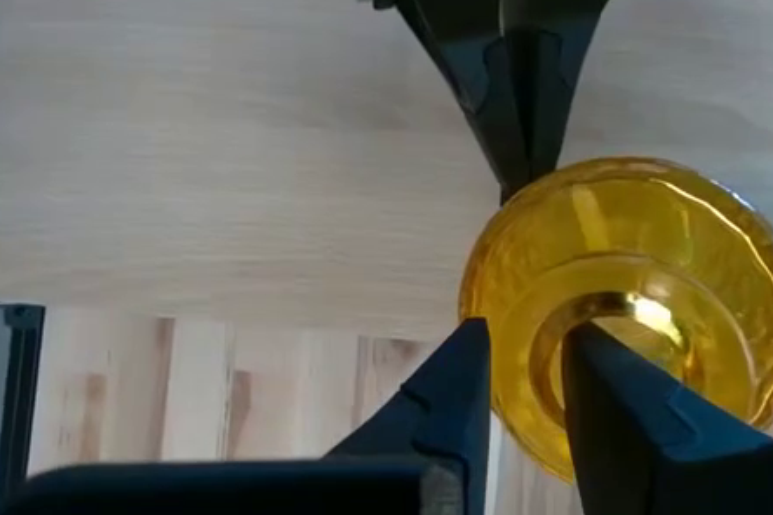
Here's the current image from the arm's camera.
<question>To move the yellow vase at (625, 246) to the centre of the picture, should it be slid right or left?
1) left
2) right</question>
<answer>1)</answer>
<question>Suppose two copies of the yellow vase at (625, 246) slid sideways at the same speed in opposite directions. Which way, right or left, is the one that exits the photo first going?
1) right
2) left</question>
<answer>1)</answer>
